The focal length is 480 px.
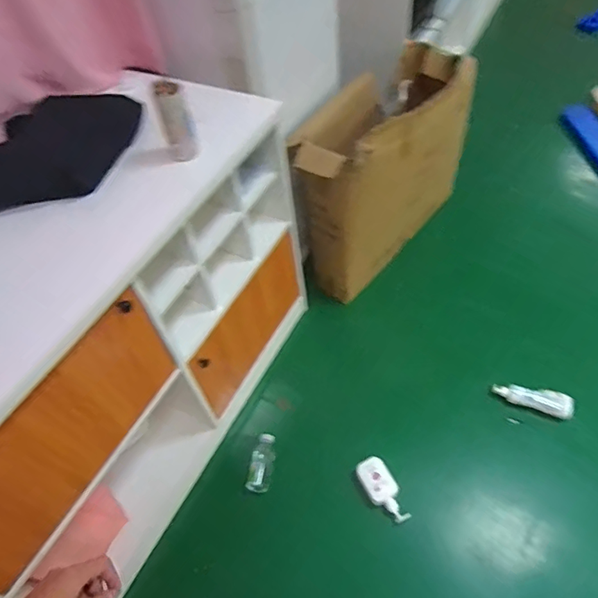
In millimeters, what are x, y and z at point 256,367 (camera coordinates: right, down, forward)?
(-157, 251, 1766)

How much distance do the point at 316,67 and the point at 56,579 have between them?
6.137ft

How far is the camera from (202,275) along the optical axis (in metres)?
1.276

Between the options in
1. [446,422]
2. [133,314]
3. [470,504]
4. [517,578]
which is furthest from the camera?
[446,422]

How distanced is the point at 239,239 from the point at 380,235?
70.6 centimetres

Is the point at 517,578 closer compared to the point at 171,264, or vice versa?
the point at 171,264

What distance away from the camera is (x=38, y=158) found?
3.994ft

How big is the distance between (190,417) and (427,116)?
4.040 feet

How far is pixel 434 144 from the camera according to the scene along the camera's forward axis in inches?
65.87

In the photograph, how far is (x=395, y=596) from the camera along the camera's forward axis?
1.558 metres

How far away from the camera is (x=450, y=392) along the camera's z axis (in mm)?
1844

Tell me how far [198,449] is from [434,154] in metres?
1.304

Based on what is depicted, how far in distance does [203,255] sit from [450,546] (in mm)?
1205

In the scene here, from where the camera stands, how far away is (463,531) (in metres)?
1.542

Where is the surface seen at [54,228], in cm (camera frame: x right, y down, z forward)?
(-53.0, -15.4, 104.3)

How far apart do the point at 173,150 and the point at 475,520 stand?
1419 mm

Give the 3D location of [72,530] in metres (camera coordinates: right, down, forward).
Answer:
(-0.660, 0.675, 1.403)

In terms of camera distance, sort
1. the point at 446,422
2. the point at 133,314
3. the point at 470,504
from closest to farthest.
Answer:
the point at 133,314
the point at 470,504
the point at 446,422

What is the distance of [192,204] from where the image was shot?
43.00 inches

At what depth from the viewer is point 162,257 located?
1140 mm

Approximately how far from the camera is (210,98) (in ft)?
3.628

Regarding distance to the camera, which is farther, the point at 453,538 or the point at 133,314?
the point at 453,538
